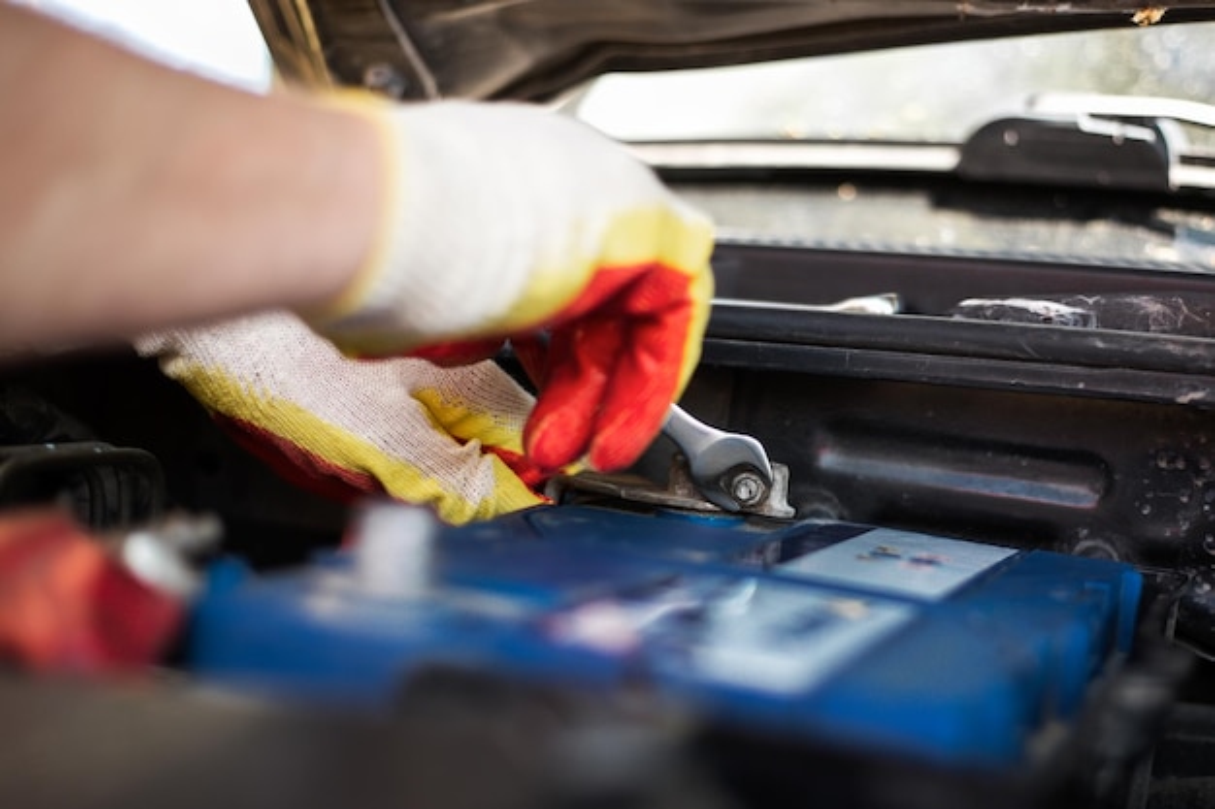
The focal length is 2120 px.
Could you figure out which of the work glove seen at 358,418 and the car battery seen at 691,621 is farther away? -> The work glove
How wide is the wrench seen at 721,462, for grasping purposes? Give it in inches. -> 0.9 inches
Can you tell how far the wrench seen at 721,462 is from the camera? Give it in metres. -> 0.704 metres
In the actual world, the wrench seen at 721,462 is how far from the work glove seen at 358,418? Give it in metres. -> 0.125 metres
